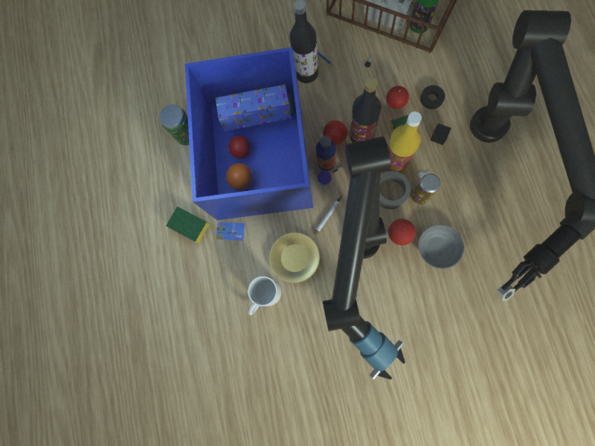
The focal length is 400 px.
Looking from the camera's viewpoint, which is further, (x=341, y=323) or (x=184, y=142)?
(x=184, y=142)

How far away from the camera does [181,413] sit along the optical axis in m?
1.116

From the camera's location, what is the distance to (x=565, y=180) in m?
1.159

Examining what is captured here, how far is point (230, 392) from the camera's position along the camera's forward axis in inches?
43.95

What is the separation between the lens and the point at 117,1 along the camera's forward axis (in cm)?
143.0

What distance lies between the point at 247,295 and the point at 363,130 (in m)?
0.583

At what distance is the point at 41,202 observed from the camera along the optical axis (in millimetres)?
1290

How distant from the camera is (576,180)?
935 mm

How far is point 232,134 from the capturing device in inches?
50.31

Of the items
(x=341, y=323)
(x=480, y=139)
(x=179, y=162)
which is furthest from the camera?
(x=179, y=162)

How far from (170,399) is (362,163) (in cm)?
86.5

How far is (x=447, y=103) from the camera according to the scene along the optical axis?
1240 mm

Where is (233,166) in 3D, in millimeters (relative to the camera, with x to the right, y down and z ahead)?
(-191, -166, 1175)

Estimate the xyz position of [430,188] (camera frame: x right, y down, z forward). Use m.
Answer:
(0.352, -0.092, 1.052)

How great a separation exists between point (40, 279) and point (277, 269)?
0.745 metres

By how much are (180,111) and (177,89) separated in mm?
218

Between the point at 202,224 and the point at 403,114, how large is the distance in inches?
27.88

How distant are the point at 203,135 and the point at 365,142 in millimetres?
570

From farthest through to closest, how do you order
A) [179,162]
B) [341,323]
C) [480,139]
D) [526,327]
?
[179,162] → [480,139] → [526,327] → [341,323]

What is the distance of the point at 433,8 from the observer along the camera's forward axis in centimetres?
119.9

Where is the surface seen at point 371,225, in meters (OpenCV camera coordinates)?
(0.175, 0.006, 0.937)

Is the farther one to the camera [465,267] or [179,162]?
[179,162]
